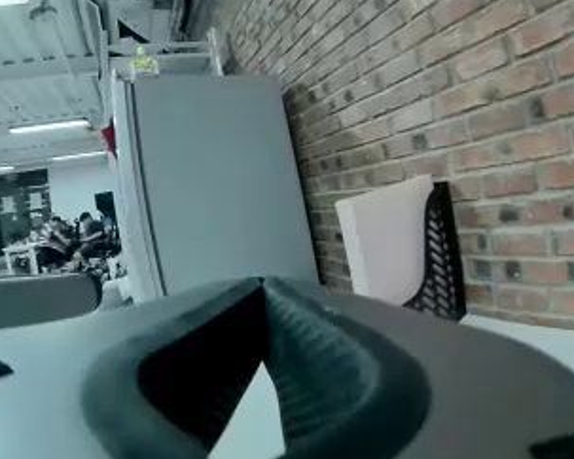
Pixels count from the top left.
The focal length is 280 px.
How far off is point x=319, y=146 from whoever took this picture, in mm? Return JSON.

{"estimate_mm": 909}

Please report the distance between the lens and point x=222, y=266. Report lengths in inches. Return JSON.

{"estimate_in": 32.7}

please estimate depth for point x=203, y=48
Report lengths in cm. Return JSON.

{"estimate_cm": 125.7}

